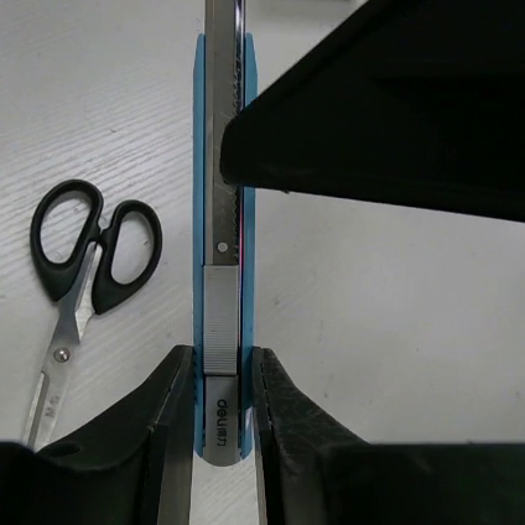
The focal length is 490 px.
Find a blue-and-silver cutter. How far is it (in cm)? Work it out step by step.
Position in the image: (224, 71)
Edges: (194, 232), (253, 232)
Apparent span = 253 − 194 = 59 px
Actual span ≈ 1.7 cm
Distance from the camera = focal length × actual span ÷ apparent span = 490 × 1.7 ÷ 59 = 14.1 cm
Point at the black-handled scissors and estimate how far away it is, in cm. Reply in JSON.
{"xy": [65, 279], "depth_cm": 23.4}
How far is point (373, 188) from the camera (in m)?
0.09
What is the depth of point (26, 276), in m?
0.23
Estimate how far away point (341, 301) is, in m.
0.30
